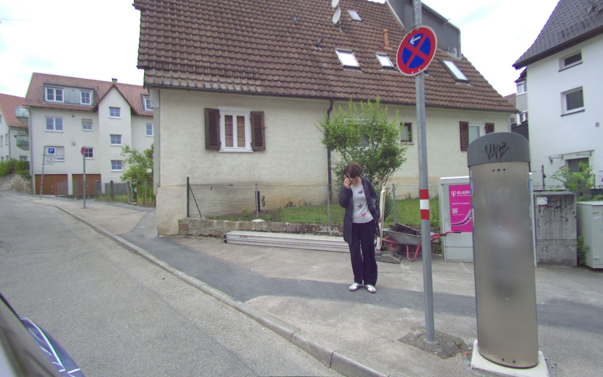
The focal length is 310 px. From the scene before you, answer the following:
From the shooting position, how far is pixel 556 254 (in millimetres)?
5245

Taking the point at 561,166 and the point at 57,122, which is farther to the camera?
the point at 57,122

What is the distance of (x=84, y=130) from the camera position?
31.4 meters

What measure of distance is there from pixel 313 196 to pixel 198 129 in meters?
3.85

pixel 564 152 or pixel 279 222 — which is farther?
pixel 564 152

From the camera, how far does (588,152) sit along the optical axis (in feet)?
41.0

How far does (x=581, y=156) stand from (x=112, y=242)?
1738cm

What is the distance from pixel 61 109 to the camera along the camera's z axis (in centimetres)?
3053

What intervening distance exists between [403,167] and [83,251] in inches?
288

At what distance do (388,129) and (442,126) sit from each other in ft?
18.0

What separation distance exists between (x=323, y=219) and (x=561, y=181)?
42.0ft

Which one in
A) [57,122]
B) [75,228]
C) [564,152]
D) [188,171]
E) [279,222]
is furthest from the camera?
[57,122]

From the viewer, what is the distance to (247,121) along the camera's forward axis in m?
9.13

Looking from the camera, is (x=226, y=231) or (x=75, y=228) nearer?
(x=226, y=231)

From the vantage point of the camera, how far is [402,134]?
7.21 metres

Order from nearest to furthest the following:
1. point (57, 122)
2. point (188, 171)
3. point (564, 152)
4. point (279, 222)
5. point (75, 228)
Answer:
1. point (279, 222)
2. point (188, 171)
3. point (75, 228)
4. point (564, 152)
5. point (57, 122)

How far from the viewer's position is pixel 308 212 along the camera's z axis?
828cm

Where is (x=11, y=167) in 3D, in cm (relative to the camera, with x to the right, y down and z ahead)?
(-2855, -196, 3136)

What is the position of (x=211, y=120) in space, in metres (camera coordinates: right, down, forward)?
(-2.36, -1.79, 8.65)

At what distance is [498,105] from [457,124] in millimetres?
2211

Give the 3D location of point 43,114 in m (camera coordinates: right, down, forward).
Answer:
(-24.14, -6.72, 29.82)

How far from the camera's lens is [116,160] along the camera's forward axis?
32056mm

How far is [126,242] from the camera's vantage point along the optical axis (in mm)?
7263
